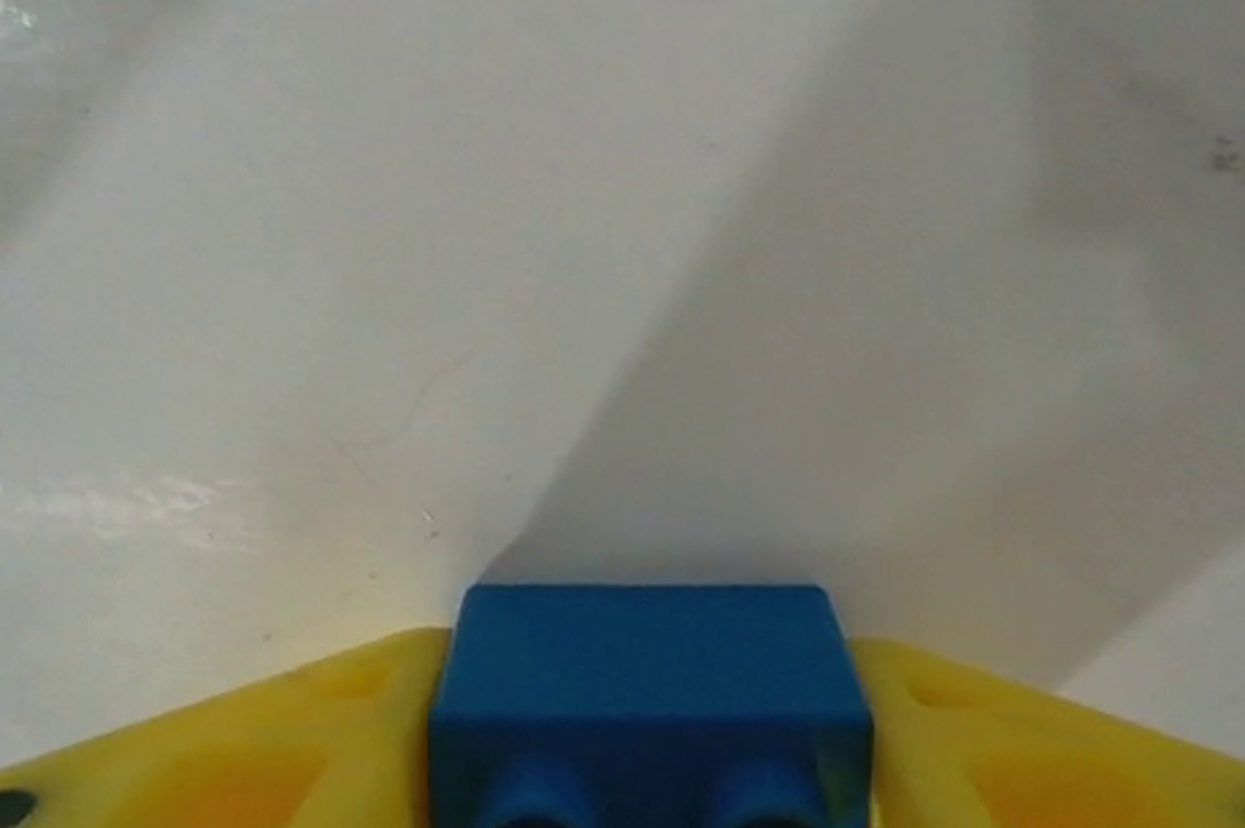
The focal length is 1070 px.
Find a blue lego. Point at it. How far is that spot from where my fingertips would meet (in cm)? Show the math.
Where the fingertips would meet: at (650, 693), depth ≈ 9.3 cm
Blue lego: at (653, 748), depth ≈ 7.5 cm
Forward = object depth - fingertip depth = 7.5 - 9.3 = -1.8 cm
Right of the fingertips ≈ 0.0 cm
Down from the fingertips ≈ -0.3 cm
Total distance = √(forward² + right² + down²) = √((-1.8)² + 0.0² + (-0.3)²) = 1.8 cm
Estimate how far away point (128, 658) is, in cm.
9.3
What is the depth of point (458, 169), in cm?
8.5
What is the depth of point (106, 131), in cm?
8.4
